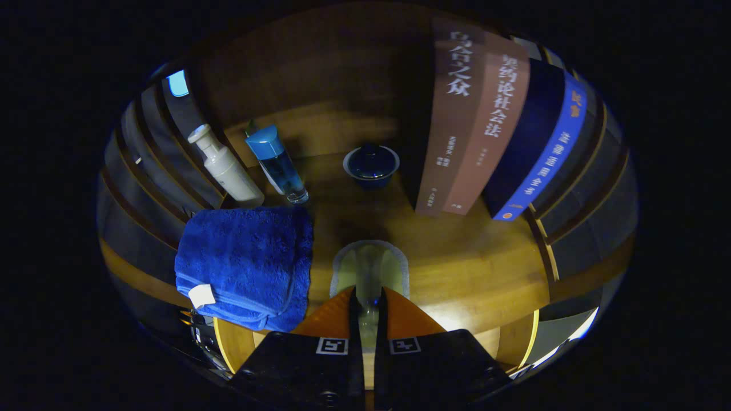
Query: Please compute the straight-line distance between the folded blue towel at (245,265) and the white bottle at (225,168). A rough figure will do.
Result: About 153 mm.
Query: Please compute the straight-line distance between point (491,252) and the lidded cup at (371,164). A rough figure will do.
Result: About 208 mm.
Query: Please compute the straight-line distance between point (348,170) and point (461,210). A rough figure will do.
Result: About 164 mm.
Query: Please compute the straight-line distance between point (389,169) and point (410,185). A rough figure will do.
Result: About 56 mm.
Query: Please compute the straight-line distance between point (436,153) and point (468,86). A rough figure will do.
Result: About 78 mm.
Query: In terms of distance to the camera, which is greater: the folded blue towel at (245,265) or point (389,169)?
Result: Point (389,169).
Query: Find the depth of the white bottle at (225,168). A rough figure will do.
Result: About 192 mm.
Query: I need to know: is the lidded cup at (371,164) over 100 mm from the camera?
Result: Yes.
